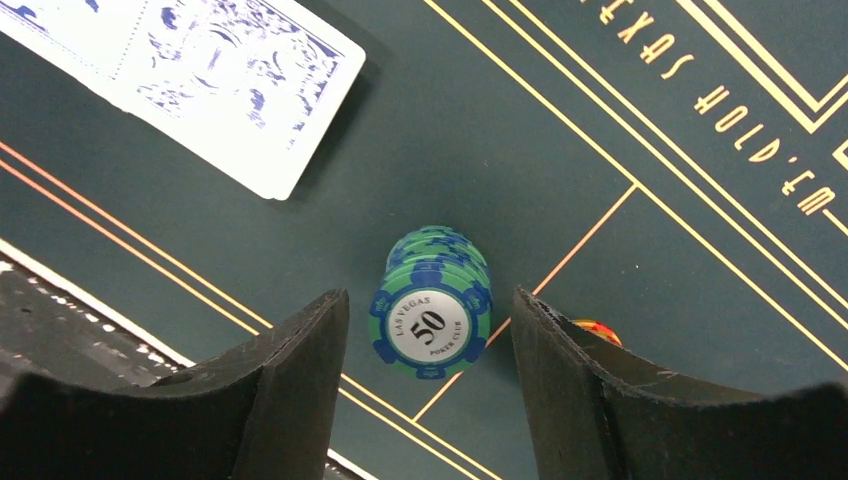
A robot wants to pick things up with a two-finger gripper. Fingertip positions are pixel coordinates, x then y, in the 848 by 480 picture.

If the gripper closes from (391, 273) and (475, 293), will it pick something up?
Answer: No

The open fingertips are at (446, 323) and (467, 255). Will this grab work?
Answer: No

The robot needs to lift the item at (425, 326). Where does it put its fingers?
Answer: [[352, 281], [513, 293]]

